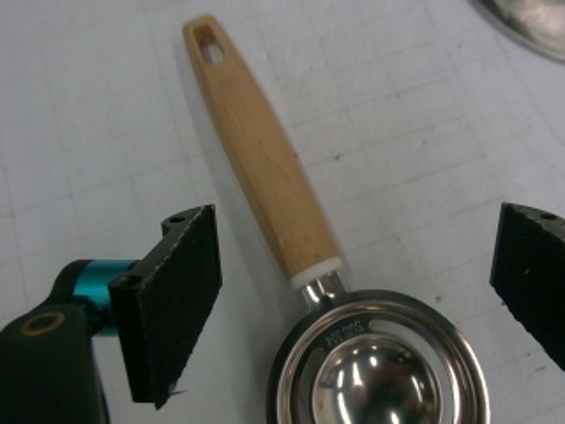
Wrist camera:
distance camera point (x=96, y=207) Estimated at 15.9 cm.
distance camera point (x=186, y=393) Estimated at 13.9 cm.
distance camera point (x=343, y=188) Estimated at 15.5 cm.
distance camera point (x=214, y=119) Estimated at 15.4 cm.
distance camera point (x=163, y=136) Estimated at 16.5 cm.
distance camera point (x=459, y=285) Estimated at 14.3 cm.
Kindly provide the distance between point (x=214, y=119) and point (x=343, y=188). Around 5.8 cm, point to point.
